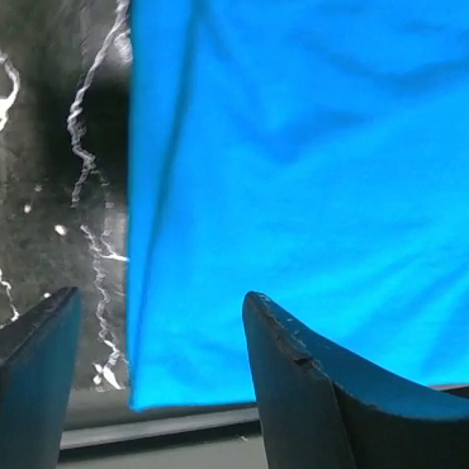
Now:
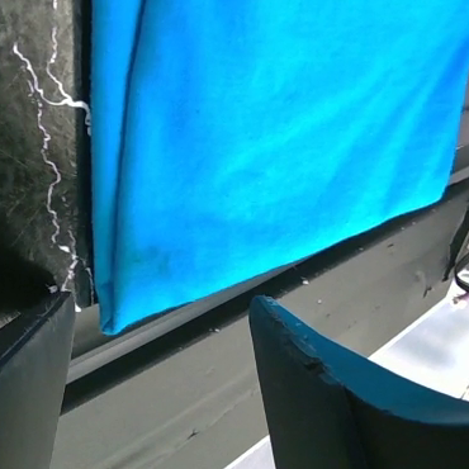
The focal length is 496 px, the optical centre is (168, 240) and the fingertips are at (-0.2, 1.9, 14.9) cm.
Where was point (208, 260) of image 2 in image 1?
[213, 375]
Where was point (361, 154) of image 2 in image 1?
[383, 320]
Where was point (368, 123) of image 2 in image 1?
[391, 295]
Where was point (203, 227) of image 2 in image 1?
[210, 350]
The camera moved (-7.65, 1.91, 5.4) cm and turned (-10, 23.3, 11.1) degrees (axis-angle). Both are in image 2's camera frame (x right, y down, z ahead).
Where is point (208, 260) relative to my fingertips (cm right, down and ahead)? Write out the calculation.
Match in image 1: (213, 375)
Lens distortion: small
With the camera's turn undone = (213, 375) rotated by (10, -23.3, -11.1) degrees = (26, 297)
Parallax in x = 26 - 208 = -182 px
Pixels from centre = 26 - 168 = -142 px
Depth = (focal length * move right - pixels from centre * move ahead) / parallax = (496 * (-7.65) - (-142) * 5.4) / (-182) = (-3794.4 - (-766.8)) / (-182) = -3027.6 / (-182) = 16.6 cm
Right of the camera = (x - centre x) * depth / focal length = (208 - 168) * 16.6 / 496 = 1.3 cm
Down from the camera = (y - centre y) * depth / focal length = (260 - 240) * 16.6 / 496 = 0.7 cm
From the fingertips = (right, down, depth) - fingertips = (1.3, 0.7, 16.6) - (-0.2, 1.9, 14.9) = (1.5, -1.2, 1.7) cm
Between the fingers? no
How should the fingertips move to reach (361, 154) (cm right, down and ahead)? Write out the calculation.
Match in image 1: (383, 320)
Lens distortion: small
With the camera's turn undone = (383, 320) rotated by (10, -23.3, -11.1) degrees = (171, 209)
Parallax in x = 171 - 361 = -190 px
Pixels from centre = 171 - 168 = 3 px
Depth = (focal length * move right - pixels from centre * move ahead) / parallax = (496 * (-7.65) - 3 * 5.4) / (-190) = (-3794.4 - 16.2) / (-190) = -3810.6 / (-190) = 20.1 cm
Right of the camera = (x - centre x) * depth / focal length = (361 - 168) * 20.1 / 496 = 7.8 cm
Down from the camera = (y - centre y) * depth / focal length = (154 - 240) * 20.1 / 496 = -3.5 cm
From the fingertips = (right, down, depth) - fingertips = (7.8, -3.5, 20.1) - (-0.2, 1.9, 14.9) = (8.0, -5.4, 5.2) cm
Between the fingers? no
